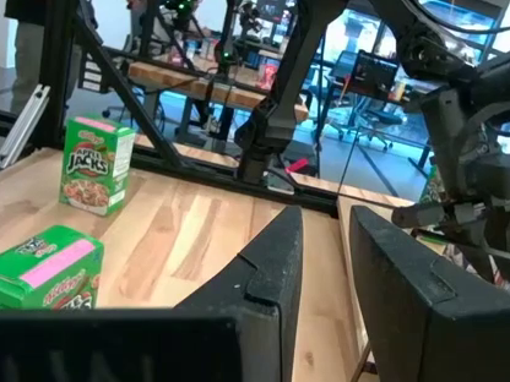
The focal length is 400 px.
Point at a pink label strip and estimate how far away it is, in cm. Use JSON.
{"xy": [76, 251], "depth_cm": 27.0}
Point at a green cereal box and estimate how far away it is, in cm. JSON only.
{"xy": [42, 276], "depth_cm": 24.0}
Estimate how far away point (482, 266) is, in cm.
41.0
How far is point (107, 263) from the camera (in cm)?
45.2
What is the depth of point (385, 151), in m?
4.548
